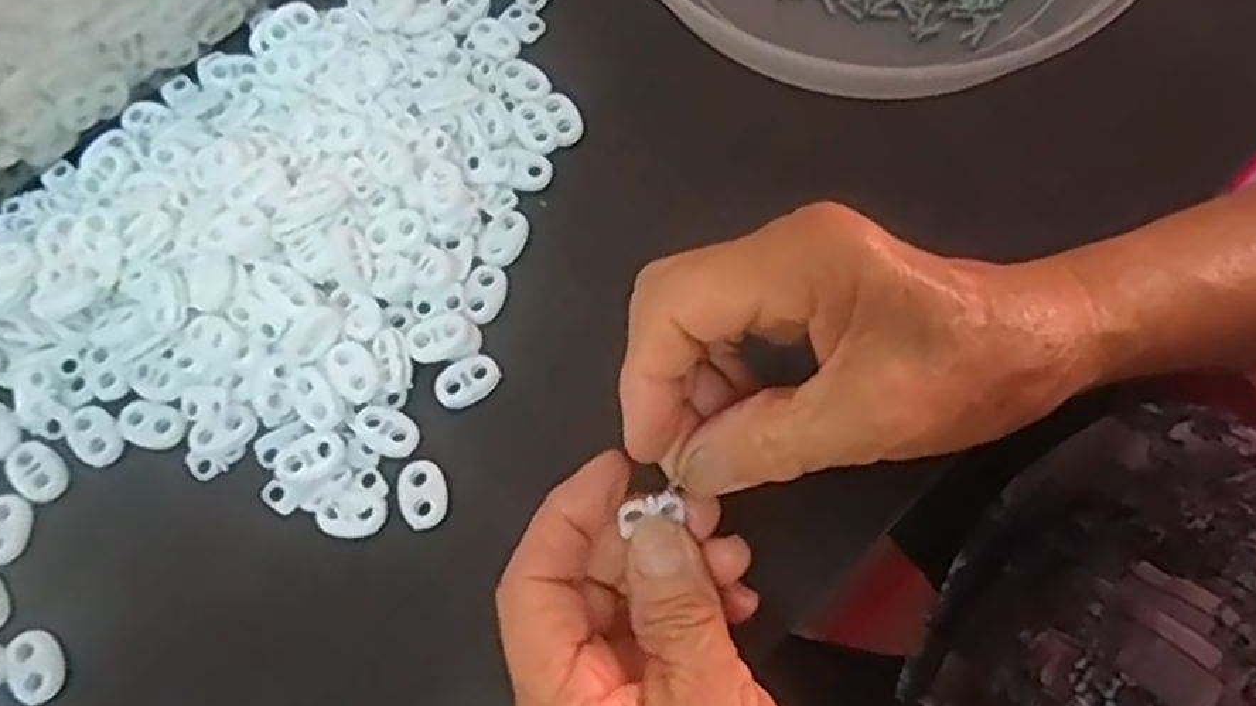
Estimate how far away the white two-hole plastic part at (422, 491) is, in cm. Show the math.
Edge pixels: (422, 459), (422, 531)
Actual span ~ 2.4 cm
Apparent span = 531 - 459 = 72 px
Focal length ~ 950 px
Depth = focal length * actual span / apparent span = 950 * 2.4 / 72 = 31.7 cm
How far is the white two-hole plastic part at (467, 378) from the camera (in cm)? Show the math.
Edge pixels: (436, 399), (497, 364)
Actual span ~ 2.4 cm
Apparent span = sqrt((497 - 436)**2 + (399 - 364)**2) = 70 px
Depth = focal length * actual span / apparent span = 950 * 2.4 / 70 = 32.6 cm
